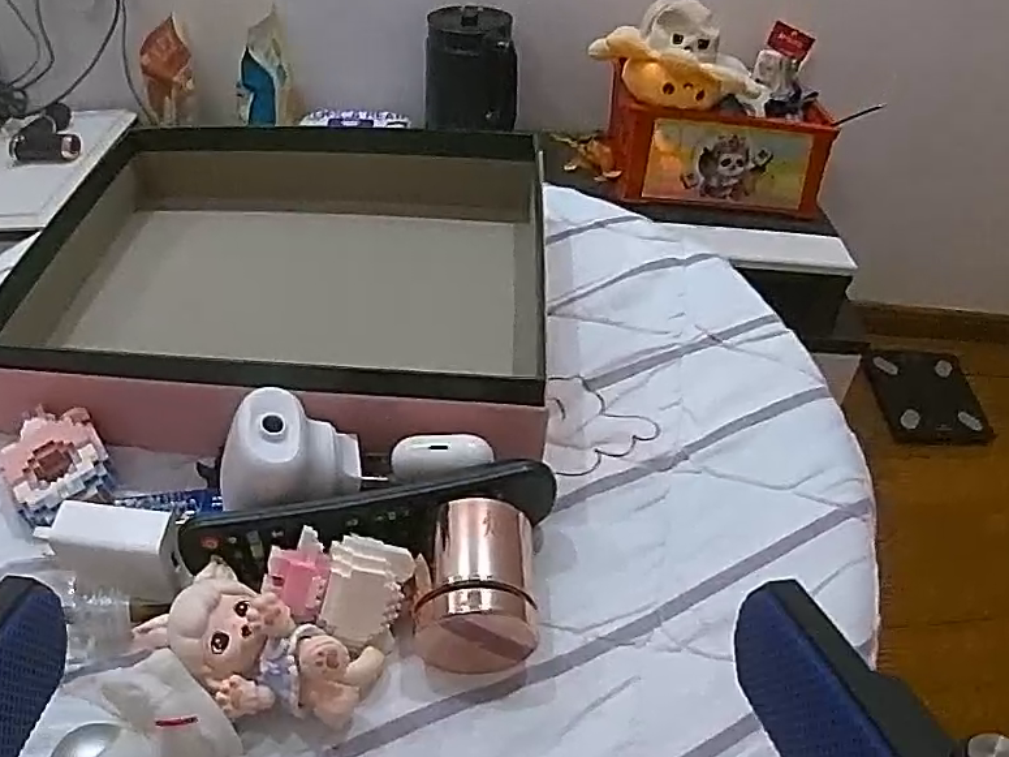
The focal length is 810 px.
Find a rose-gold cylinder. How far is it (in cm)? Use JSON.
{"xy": [477, 576], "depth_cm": 27.8}
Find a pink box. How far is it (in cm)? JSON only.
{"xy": [99, 400], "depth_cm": 36.4}
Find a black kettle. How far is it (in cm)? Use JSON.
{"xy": [470, 68], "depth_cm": 113.0}
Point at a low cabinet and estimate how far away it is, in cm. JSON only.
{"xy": [789, 244], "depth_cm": 107.4}
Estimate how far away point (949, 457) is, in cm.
126.7
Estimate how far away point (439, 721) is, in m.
0.27
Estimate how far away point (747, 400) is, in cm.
38.9
